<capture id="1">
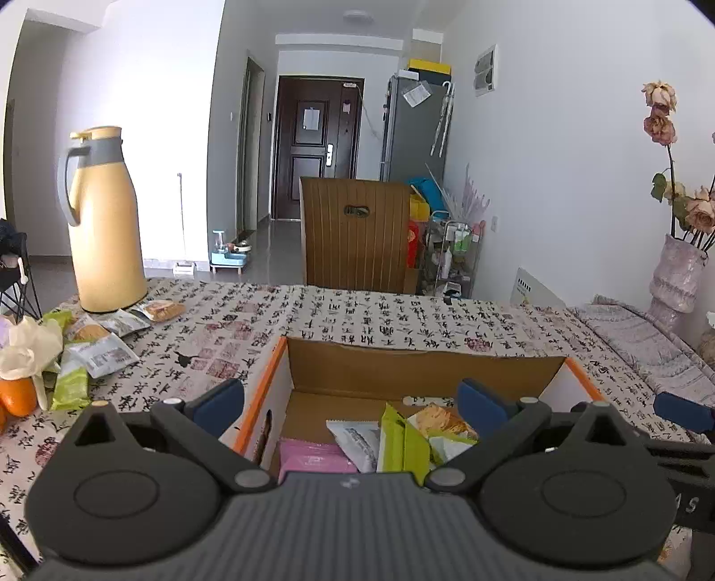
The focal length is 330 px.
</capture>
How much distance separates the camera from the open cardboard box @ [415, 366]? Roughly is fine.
0.3 meters.

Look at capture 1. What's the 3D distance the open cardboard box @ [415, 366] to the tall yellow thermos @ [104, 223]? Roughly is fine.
0.5 meters.

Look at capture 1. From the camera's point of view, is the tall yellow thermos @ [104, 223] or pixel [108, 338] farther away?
The tall yellow thermos @ [104, 223].

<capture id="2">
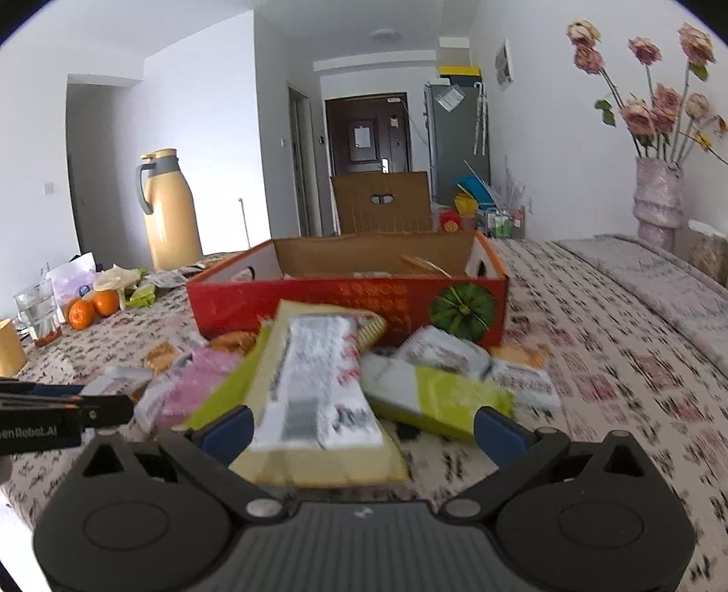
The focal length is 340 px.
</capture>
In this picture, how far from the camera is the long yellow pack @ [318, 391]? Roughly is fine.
0.2 meters.

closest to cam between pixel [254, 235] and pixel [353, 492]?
Pixel [353, 492].

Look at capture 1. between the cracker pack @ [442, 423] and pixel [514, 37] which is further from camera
Pixel [514, 37].

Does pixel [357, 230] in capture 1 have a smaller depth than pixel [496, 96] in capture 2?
Yes.

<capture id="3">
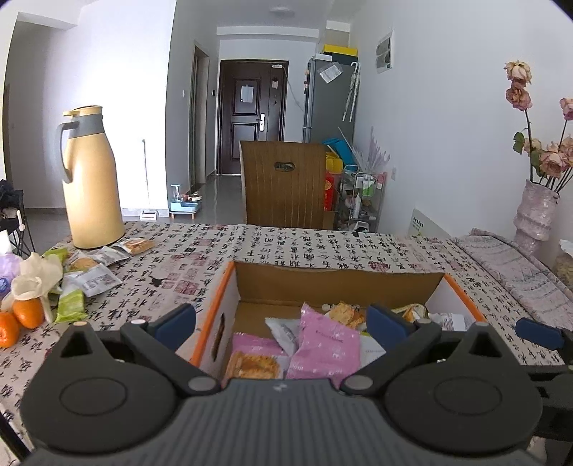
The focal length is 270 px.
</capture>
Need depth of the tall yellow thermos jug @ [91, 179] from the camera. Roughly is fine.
0.4 meters.

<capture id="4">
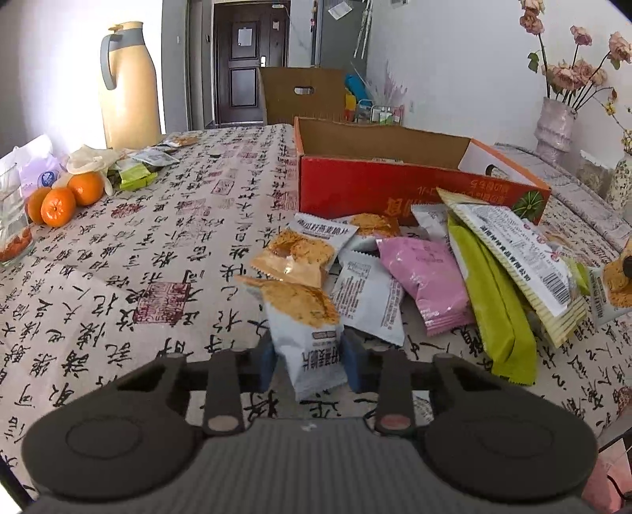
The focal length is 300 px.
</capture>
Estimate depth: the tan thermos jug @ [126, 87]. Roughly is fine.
0.4 meters.

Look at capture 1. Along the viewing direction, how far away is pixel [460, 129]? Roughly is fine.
2.4 meters.

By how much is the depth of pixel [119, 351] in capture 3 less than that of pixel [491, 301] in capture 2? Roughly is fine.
0.2 meters.

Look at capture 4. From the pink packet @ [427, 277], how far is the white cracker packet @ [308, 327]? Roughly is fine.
0.1 meters.

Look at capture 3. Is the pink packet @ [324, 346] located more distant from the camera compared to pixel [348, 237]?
No.

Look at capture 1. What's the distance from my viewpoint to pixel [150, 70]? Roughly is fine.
1.9 meters.

